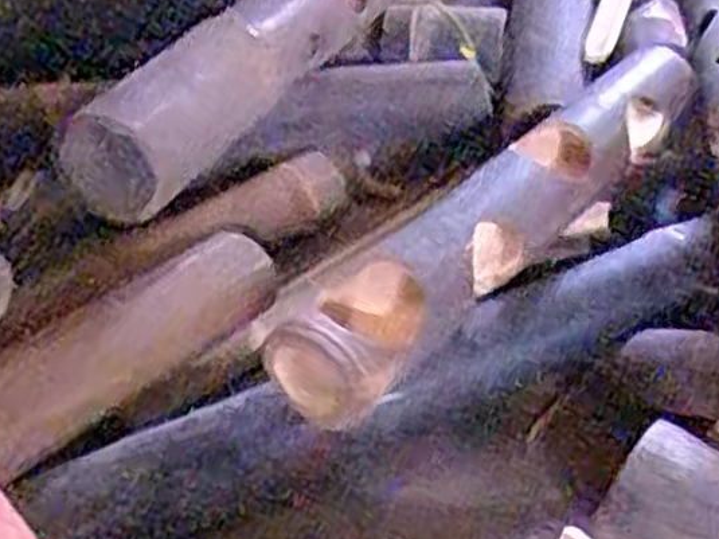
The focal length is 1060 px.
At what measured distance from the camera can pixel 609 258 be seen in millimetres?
746

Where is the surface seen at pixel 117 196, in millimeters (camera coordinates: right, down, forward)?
(-153, -47, 696)

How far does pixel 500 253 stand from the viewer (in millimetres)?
724

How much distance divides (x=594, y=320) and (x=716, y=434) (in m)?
0.13

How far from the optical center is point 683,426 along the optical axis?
24.55 inches

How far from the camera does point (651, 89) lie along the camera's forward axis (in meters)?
0.86

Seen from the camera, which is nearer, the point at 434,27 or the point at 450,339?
the point at 450,339

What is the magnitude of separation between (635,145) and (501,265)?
222 mm

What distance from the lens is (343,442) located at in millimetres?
684

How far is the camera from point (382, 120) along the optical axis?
91.7 centimetres

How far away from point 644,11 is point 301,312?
0.53 metres

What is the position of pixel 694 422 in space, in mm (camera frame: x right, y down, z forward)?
(203, 94, 629)

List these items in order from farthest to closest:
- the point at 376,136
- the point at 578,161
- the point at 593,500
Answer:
1. the point at 376,136
2. the point at 578,161
3. the point at 593,500

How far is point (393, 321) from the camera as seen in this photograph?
69.3cm

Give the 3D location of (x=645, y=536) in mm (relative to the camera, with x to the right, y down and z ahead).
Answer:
(164, 153, 596)

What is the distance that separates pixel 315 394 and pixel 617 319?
224 mm

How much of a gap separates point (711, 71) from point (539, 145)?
6.45 inches

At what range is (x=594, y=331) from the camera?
27.70 inches

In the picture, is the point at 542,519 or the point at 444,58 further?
the point at 444,58

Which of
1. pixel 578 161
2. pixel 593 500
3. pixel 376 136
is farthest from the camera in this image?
pixel 376 136

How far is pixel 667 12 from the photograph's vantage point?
97.3cm

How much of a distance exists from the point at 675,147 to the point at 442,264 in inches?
10.67

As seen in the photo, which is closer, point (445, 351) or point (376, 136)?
point (445, 351)
